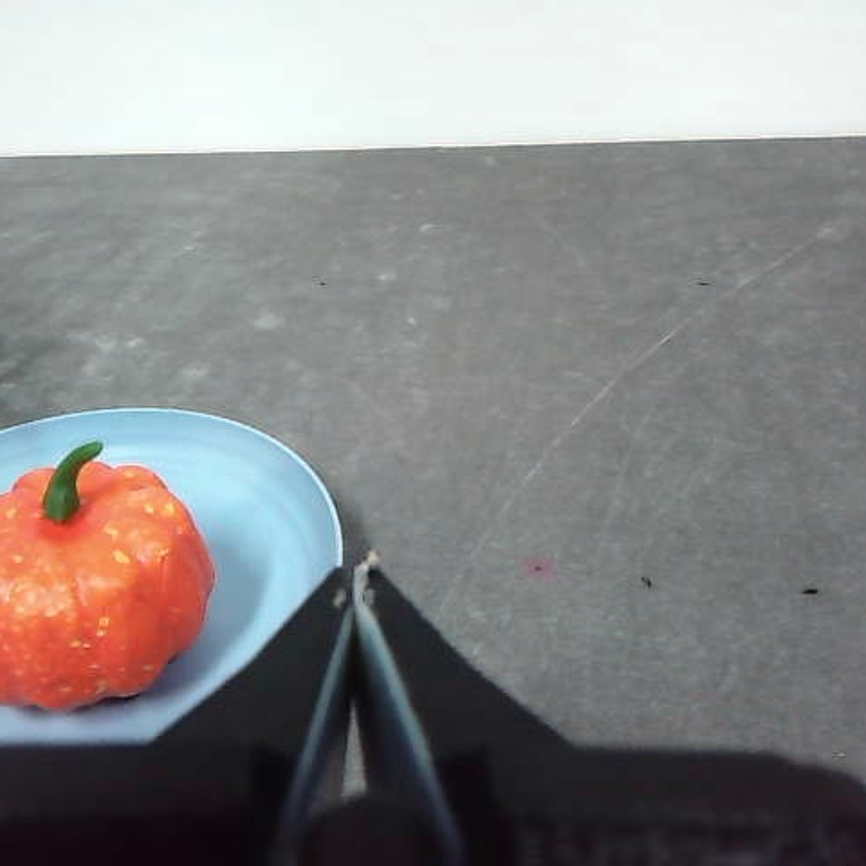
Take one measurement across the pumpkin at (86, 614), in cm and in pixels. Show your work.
True size ~ 7.9 cm
Endpoints: (31, 471), (118, 696)
Size in pixels = sqrt((118 - 31)**2 + (696 - 471)**2) = 241 px
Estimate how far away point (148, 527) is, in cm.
24.1
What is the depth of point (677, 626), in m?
0.267
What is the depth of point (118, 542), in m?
0.235
